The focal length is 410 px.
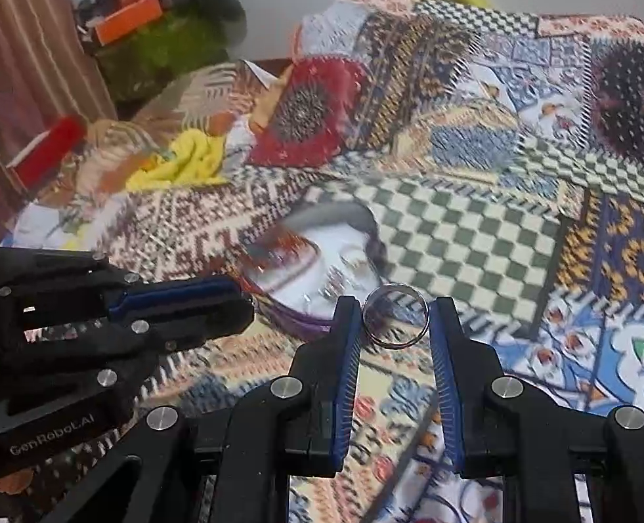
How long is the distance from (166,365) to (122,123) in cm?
96.5

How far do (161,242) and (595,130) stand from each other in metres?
0.53

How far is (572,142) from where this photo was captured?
0.43 m

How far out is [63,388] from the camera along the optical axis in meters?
0.10

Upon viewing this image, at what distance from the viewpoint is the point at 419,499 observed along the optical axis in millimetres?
172

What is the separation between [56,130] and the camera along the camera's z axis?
1051mm

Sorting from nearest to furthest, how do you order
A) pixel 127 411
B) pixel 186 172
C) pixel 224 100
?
pixel 127 411, pixel 186 172, pixel 224 100

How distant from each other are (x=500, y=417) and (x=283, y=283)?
0.650ft

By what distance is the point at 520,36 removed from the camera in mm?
573

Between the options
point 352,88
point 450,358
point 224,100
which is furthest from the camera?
point 224,100

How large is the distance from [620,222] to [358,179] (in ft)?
0.73

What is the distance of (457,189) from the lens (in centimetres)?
30.2

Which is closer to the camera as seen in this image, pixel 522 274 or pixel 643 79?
pixel 522 274

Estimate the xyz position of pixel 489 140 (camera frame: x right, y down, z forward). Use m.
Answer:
(0.184, -0.132, 0.407)

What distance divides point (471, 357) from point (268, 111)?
0.65 m

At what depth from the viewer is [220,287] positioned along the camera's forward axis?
164 mm

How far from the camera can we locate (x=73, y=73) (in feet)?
4.80

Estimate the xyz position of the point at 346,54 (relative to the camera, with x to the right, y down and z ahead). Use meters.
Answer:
(0.030, -0.327, 0.583)

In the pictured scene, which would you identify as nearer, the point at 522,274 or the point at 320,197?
the point at 522,274

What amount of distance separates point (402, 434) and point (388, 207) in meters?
0.17

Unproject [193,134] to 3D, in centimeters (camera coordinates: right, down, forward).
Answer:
(-24.3, -22.3, 69.5)

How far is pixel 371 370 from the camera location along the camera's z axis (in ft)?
0.77

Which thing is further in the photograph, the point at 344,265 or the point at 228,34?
the point at 228,34
